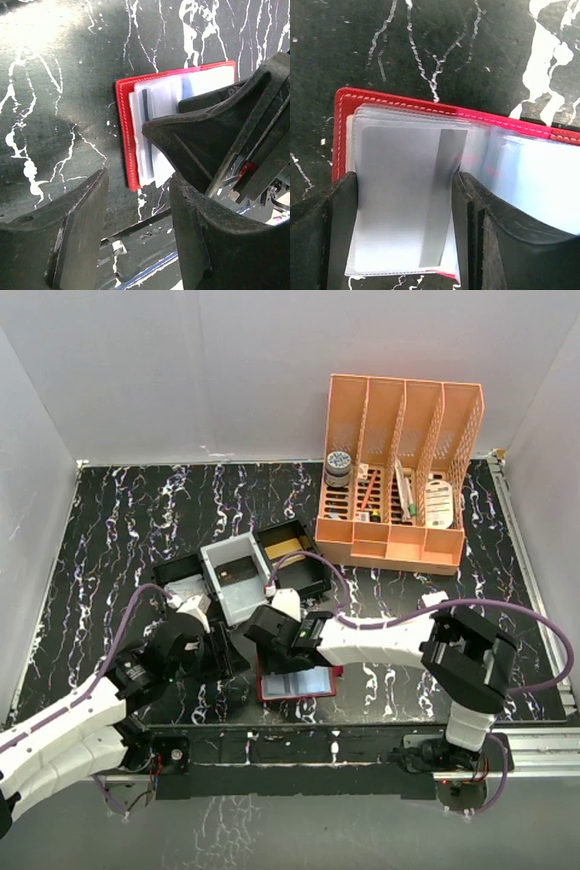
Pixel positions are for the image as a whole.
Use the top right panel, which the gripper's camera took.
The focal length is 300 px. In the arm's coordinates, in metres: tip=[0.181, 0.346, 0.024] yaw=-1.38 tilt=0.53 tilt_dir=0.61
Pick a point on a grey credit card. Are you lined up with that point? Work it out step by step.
Grey credit card: at (398, 187)
Spot straight below the gripper: (405, 177)
Offset right in the image ≈ -0.003 m
Offset up in the image ≈ -0.006 m
Image right, in the arm's axes = (cos(yaw), sin(yaw)) = (cos(-1.38), sin(-1.38)) = (0.190, -0.982)
Image up, in the arm's axes = (-sin(yaw), cos(yaw)) = (0.982, 0.190)
Move = offset right * image right + offset up * image up = -0.003 * (0.190, -0.982) + (-0.006) * (0.982, 0.190) = (-0.006, 0.002) m
New position = tip + move = (0.181, 0.346) + (-0.006, 0.002) = (0.175, 0.348) m
Length of the move = sqrt((-0.006)^2 + 0.002^2) = 0.006 m
Lined up (within 0.02 m)? 0.006 < 0.02, so yes
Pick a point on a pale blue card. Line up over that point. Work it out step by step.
Pale blue card: at (574, 187)
Spot straight below the gripper: (405, 177)
Offset right in the image ≈ 0.080 m
Offset up in the image ≈ 0.000 m
Image right, in the arm's axes = (cos(yaw), sin(yaw)) = (cos(-1.38), sin(-1.38)) = (0.190, -0.982)
Image up, in the arm's axes = (-sin(yaw), cos(yaw)) = (0.982, 0.190)
Move = offset right * image right + offset up * image up = 0.080 * (0.190, -0.982) + 0.000 * (0.982, 0.190) = (0.015, -0.079) m
New position = tip + move = (0.181, 0.346) + (0.015, -0.079) = (0.196, 0.267) m
Length of the move = sqrt(0.015^2 + (-0.079)^2) = 0.080 m
Lined up already (within 0.02 m)? 0.080 >= 0.02, so no
